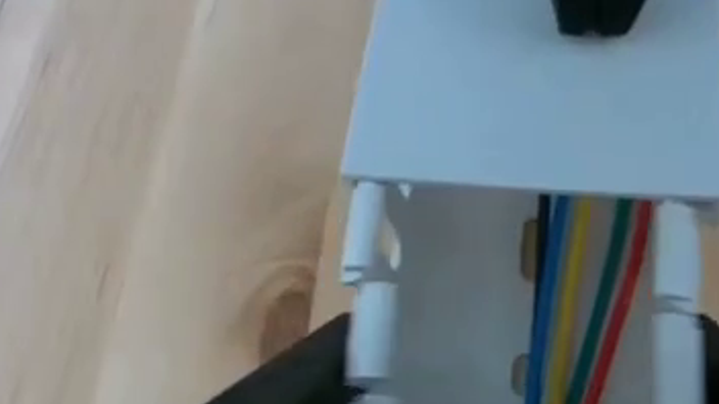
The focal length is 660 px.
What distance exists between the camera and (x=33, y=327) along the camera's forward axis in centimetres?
15.4

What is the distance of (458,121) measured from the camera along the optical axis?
0.100 m

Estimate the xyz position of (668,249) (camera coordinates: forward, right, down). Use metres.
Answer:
(0.086, 0.043, 0.007)

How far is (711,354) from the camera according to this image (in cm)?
8.4

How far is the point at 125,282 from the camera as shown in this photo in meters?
0.152

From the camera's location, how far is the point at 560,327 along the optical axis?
11.4 centimetres

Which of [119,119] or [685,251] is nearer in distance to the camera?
[685,251]

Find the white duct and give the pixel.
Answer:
(515, 272)

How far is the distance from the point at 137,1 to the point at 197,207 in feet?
0.213

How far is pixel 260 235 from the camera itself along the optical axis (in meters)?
0.147

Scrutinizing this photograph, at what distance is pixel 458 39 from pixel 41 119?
0.389 feet

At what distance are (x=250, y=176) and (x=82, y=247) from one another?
1.63 inches

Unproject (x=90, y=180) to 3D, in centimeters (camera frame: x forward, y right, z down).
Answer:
(16.7, -6.2, -0.5)

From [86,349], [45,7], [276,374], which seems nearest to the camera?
[276,374]

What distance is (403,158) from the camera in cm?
9.9

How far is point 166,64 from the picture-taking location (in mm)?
174

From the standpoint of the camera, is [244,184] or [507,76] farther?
[244,184]
